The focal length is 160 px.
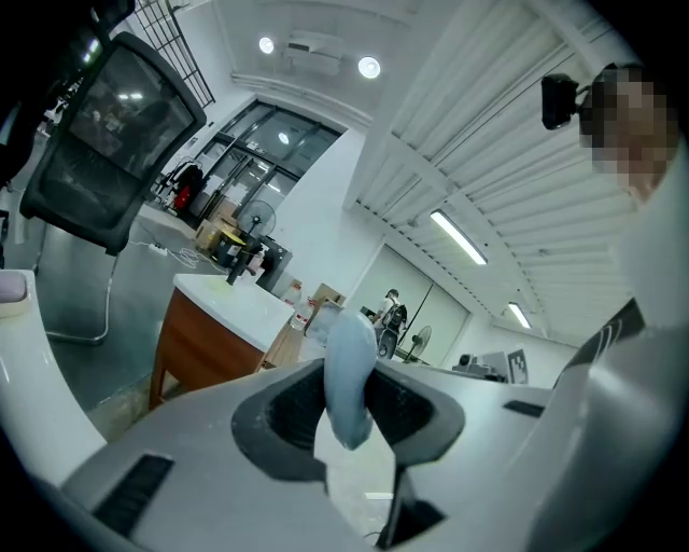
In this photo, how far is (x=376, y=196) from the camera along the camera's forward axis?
3.008 m

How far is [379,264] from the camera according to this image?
3.786 metres

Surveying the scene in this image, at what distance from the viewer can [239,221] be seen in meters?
3.482

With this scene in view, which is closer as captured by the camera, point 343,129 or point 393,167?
point 393,167

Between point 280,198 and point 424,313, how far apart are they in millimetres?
4759

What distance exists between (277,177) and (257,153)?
3.292 ft

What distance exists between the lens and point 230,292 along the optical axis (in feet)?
2.142

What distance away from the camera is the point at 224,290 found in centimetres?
62.5

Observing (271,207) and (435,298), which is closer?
(271,207)

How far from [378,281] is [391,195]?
191.3cm

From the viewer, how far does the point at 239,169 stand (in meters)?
3.502

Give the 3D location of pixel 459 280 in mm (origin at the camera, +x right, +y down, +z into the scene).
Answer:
(3101, 91, 3848)

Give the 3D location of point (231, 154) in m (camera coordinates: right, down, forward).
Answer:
(-3.247, -3.563, 3.477)

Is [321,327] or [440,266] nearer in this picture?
[321,327]

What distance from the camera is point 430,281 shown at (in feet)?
13.189

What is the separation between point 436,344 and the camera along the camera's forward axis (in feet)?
13.340

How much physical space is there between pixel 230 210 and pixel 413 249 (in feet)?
15.566
